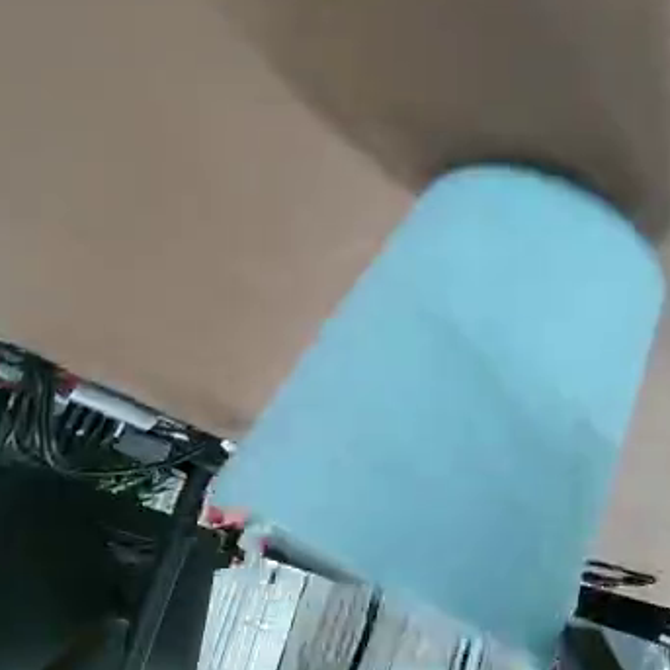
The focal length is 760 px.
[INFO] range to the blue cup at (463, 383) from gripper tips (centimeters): 6.2
